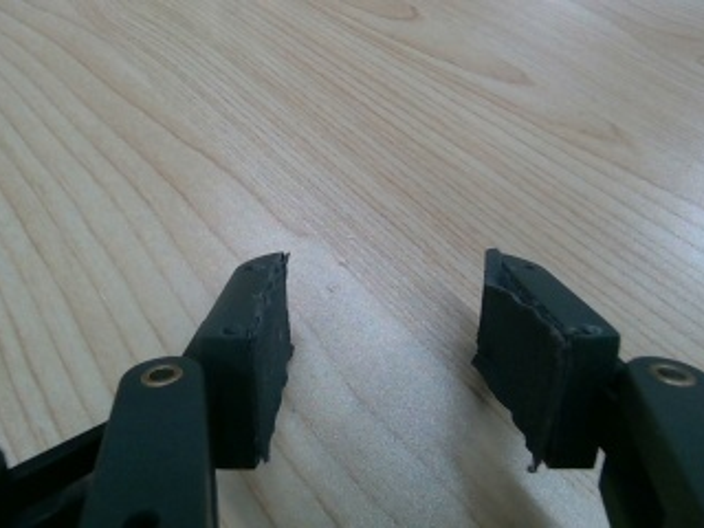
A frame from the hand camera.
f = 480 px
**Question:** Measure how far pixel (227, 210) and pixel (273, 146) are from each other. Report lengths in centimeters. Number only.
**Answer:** 2.6

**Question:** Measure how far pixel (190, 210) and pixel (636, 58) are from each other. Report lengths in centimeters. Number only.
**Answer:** 15.8

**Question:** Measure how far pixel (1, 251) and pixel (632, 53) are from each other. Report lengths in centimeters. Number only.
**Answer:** 20.7

